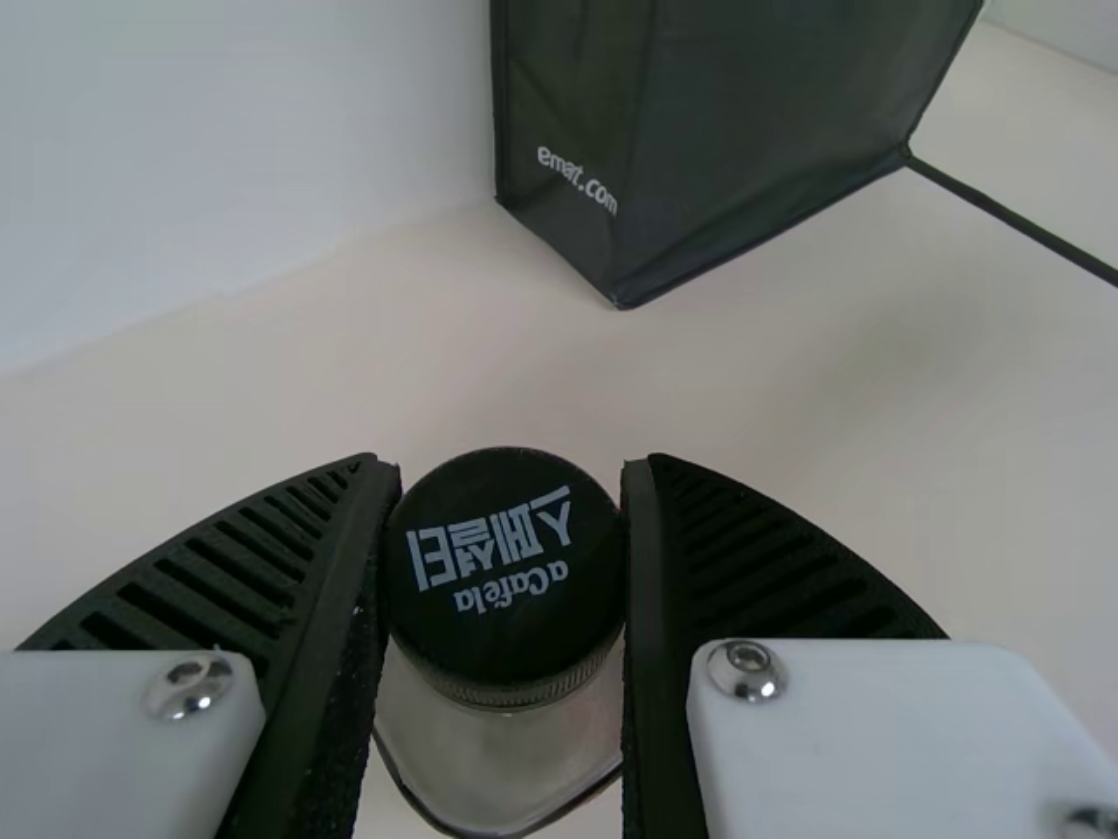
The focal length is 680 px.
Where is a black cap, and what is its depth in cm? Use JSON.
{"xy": [507, 540], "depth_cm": 10.5}
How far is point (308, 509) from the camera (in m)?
0.107
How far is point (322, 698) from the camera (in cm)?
7.3
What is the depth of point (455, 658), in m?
0.098
